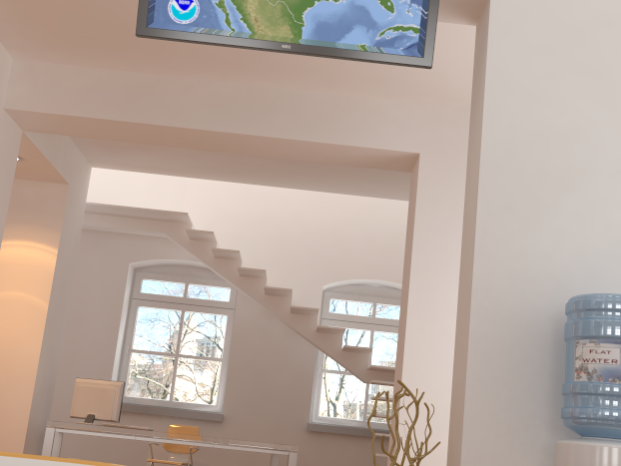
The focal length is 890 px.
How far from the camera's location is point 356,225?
10.6 metres

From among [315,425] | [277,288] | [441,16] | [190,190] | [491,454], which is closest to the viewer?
[491,454]

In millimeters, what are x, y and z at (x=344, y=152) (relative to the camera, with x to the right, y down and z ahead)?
(266, -624, 6833)

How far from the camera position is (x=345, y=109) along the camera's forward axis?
674 centimetres

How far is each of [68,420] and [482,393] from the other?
284 inches

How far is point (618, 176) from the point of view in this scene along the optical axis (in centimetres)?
409

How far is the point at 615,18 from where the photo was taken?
427 cm

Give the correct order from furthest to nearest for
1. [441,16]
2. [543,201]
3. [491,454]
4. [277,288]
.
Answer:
[277,288]
[441,16]
[543,201]
[491,454]

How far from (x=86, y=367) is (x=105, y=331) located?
455mm

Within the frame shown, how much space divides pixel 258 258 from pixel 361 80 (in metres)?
4.38

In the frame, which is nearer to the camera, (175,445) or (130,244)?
(175,445)

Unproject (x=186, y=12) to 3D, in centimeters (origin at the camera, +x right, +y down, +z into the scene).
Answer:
(-58, -103, 413)

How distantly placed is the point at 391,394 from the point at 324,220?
3037mm

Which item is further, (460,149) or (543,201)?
(460,149)

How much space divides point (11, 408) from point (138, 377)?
4091mm

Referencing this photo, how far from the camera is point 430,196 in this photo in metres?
6.60

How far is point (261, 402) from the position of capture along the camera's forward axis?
10105 mm

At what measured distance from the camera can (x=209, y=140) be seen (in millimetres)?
6902

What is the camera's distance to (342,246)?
415 inches

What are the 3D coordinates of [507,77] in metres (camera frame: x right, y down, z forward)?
(0.94, -0.74, 4.19)

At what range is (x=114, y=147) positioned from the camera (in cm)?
867

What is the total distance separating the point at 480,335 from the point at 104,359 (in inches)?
279

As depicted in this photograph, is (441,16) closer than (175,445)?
Yes
